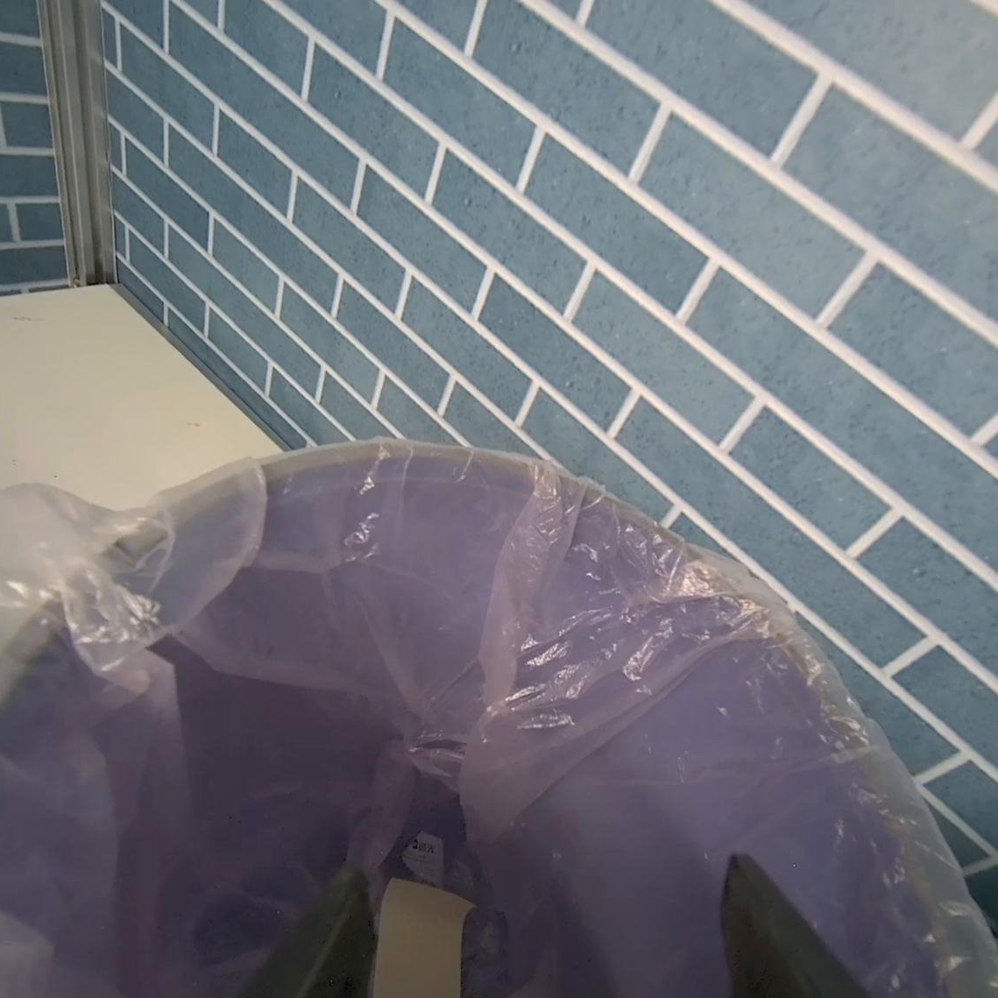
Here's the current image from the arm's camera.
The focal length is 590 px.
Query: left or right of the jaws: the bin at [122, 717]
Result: Left.
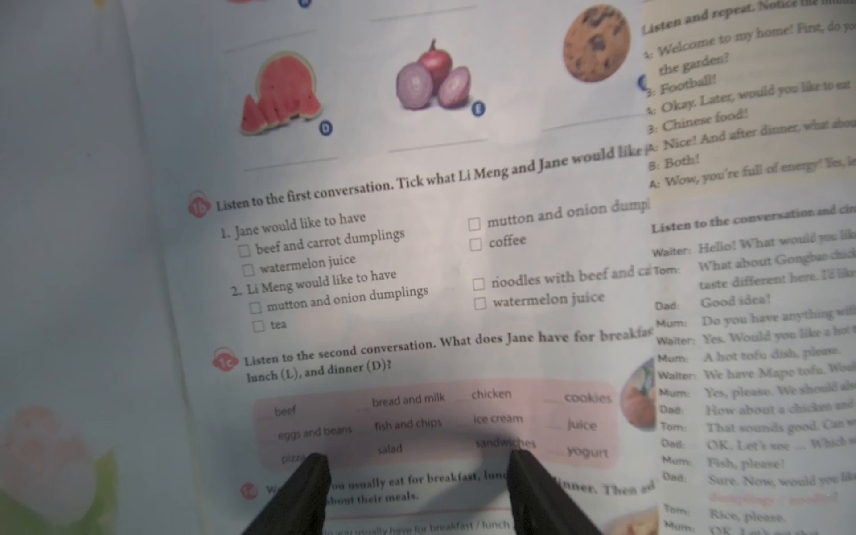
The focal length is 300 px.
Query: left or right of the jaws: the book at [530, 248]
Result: Right.
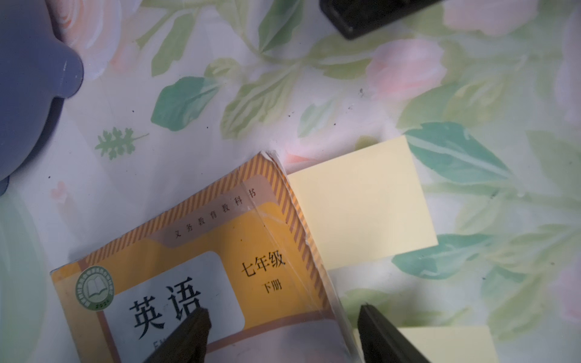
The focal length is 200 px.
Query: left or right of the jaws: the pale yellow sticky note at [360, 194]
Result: Right.
